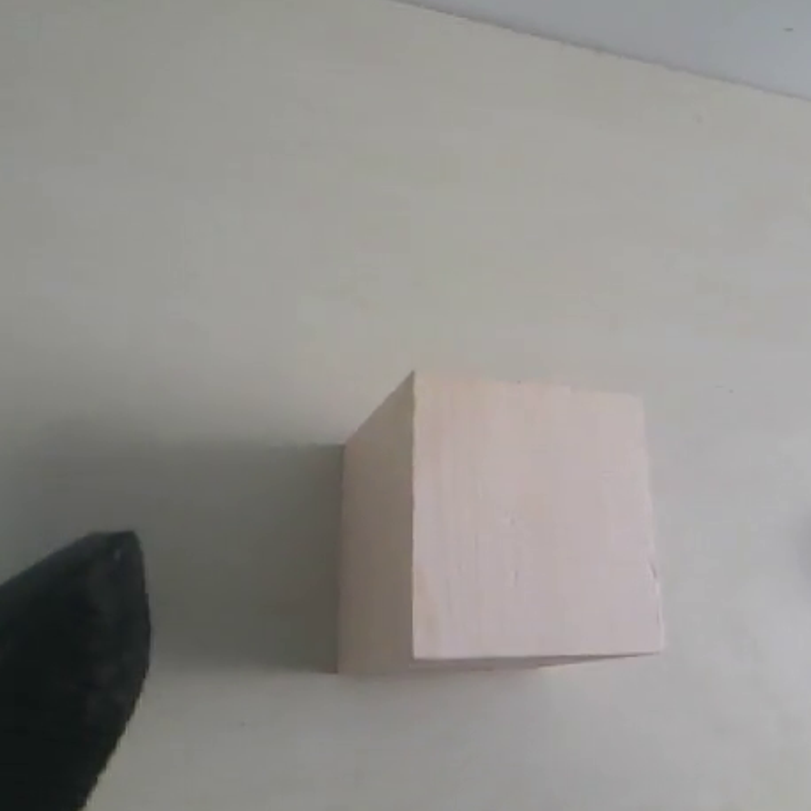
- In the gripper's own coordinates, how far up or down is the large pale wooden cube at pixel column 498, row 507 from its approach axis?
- down 52 mm
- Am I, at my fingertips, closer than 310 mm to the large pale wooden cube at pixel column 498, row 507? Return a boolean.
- true
